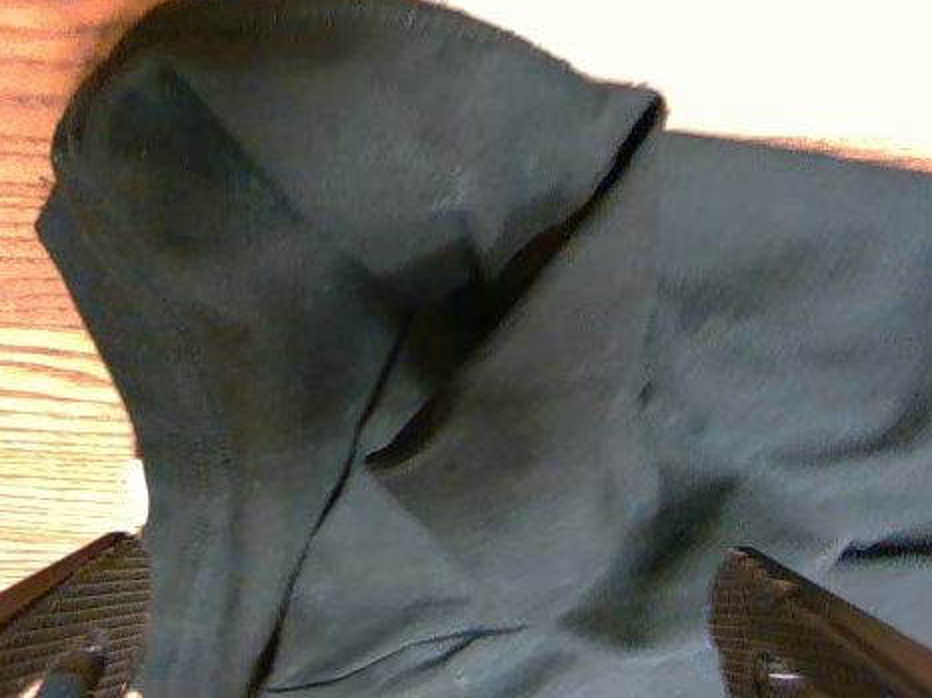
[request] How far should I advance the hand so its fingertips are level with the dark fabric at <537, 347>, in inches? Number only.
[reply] 3.2
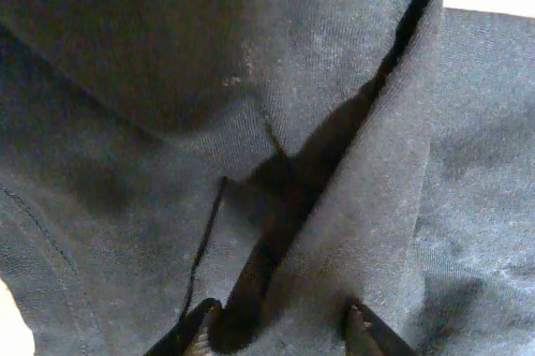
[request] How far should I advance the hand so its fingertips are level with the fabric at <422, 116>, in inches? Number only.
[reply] 1.2
